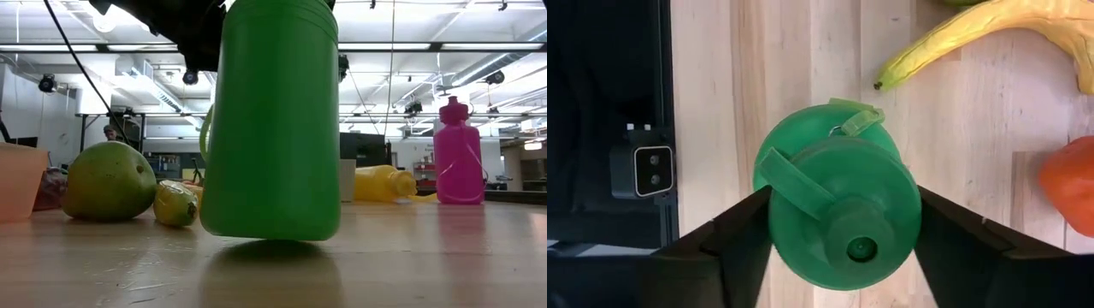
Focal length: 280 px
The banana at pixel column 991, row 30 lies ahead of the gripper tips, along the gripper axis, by 13.7 centimeters.
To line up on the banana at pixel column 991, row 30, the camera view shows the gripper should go up.
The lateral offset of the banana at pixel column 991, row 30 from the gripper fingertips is 12.2 centimeters to the right.
